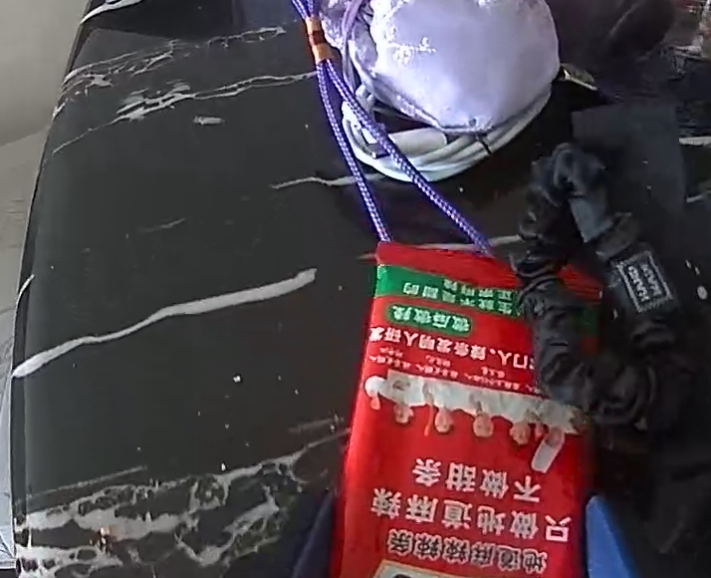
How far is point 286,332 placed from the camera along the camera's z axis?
157mm

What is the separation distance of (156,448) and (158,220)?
0.238 feet

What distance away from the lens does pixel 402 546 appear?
0.362 feet

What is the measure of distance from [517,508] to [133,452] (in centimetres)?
9.2

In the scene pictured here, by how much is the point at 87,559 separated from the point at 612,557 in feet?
0.39

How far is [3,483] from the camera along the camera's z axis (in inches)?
17.19

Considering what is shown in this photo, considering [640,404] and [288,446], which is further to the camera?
[288,446]

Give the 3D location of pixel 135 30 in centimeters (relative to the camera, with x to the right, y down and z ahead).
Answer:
(-10.2, -11.5, 24.7)

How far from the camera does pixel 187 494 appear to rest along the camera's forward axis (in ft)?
0.44

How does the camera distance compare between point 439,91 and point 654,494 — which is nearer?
point 654,494

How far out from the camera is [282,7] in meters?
0.24

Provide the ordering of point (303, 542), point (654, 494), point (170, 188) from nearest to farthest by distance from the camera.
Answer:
point (303, 542), point (654, 494), point (170, 188)

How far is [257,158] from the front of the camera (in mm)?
192

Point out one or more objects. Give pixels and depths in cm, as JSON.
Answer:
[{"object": "lilac drawstring pouch", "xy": [453, 42], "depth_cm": 16.2}, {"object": "black scrunchie", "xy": [592, 311], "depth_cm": 12.8}, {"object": "red snack packet", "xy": [463, 540], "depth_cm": 11.1}, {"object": "black marble table", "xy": [174, 291], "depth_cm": 16.7}]

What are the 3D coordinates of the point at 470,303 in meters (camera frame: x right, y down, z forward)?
(0.027, 0.003, 0.141)

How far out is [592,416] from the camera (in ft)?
0.38

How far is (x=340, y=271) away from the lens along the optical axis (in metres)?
0.17
